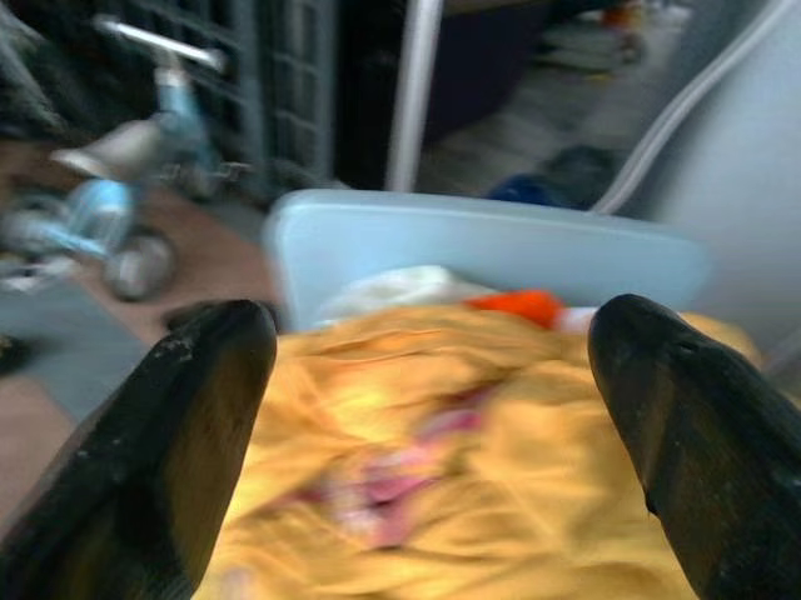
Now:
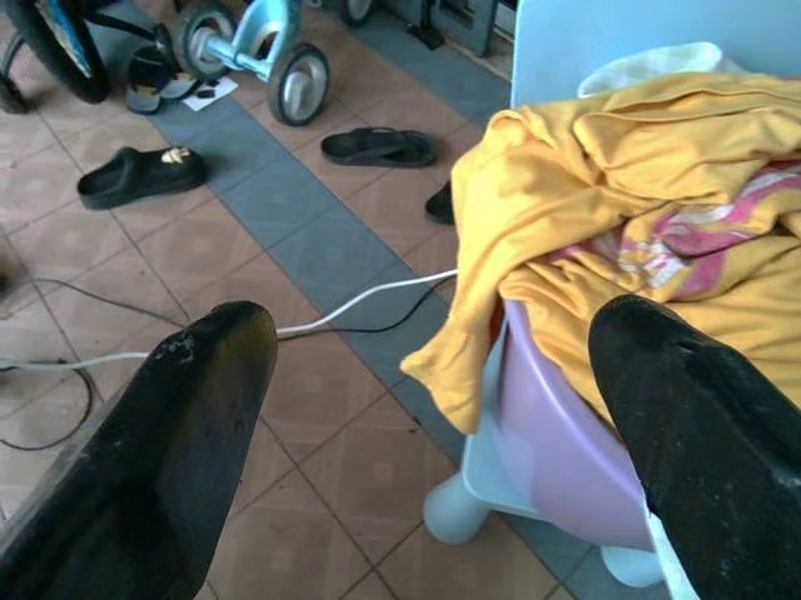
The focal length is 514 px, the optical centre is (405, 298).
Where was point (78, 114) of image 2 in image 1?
out of view
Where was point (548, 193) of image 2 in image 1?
[271, 440]
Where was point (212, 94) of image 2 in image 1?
[43, 272]
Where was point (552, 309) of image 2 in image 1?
[268, 570]
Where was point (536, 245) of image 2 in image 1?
[257, 499]
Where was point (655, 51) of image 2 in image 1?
[394, 273]
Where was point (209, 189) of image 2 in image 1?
[30, 377]
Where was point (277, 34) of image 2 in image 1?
[115, 215]
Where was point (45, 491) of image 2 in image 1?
on the gripper
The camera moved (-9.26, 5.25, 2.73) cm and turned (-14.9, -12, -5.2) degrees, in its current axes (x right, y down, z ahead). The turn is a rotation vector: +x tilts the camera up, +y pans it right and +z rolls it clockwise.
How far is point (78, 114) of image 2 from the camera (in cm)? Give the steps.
In image 1: out of view, so can't triangulate
Depth ≈ 122.1 cm
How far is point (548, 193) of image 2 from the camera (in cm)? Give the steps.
In image 1: (271, 440)
Lens distortion: small
Without the rotation = (271, 440) rotated by (14.9, 12, 5.2) degrees = (379, 293)
Shift in x = 379 − 548 = -169 px
Pixels from centre = 379 − 405 = -26 px
Depth = (focal length × move right − pixels from centre × move ahead) / shift = (514 × (-9.26) − (-26) × 2.73) / (-169) = (-4759.64 − (-70.98)) / (-169) = -4688.66 / (-169) = 27.7 cm
